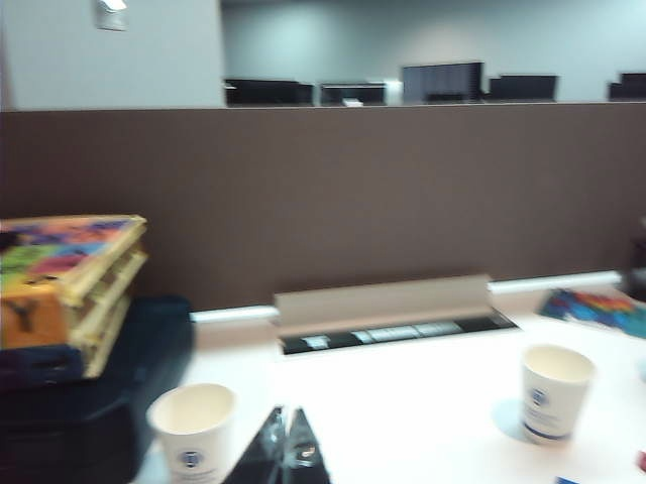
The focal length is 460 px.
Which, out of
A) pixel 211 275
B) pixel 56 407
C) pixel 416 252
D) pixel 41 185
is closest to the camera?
pixel 56 407

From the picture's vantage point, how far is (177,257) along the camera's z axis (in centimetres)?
70.6

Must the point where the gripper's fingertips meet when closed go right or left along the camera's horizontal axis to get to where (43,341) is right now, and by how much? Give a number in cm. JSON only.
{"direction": "left", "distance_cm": 24.2}

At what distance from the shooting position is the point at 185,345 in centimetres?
59.4

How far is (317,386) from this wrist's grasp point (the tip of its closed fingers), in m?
0.506

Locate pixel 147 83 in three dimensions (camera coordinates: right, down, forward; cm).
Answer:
(-79.7, -69.5, 199.6)

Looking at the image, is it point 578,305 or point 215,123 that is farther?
point 578,305

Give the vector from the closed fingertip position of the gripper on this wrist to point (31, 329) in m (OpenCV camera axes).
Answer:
(-0.249, 0.036, 0.302)

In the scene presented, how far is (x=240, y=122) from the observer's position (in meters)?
0.660

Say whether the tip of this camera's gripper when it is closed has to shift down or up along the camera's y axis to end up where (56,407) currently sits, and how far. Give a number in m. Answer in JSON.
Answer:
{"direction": "down", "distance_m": 0.107}

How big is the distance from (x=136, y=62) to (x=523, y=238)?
1.787 meters

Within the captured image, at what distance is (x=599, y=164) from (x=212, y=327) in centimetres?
71.7

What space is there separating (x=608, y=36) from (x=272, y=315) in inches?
192.02

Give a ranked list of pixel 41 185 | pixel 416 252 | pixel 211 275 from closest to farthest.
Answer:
pixel 41 185
pixel 211 275
pixel 416 252

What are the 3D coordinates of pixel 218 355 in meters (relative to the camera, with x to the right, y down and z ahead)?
(-0.162, 0.161, 0.657)

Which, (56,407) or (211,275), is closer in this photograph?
(56,407)

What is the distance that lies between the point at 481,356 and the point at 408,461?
9.32 inches

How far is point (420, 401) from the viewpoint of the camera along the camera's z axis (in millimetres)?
546

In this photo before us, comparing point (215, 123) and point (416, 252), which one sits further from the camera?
point (416, 252)

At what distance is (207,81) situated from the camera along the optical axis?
222.8 centimetres

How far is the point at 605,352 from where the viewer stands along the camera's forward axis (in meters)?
0.646

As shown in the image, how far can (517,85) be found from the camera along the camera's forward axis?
3.945 meters

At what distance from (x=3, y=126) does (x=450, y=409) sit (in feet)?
2.187

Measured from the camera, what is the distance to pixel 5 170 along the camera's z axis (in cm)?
61.8

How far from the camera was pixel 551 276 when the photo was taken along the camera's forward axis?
86.6 centimetres

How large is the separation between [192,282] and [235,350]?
0.134 m

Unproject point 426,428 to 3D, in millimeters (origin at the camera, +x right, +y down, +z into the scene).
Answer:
(103, 202, 502)
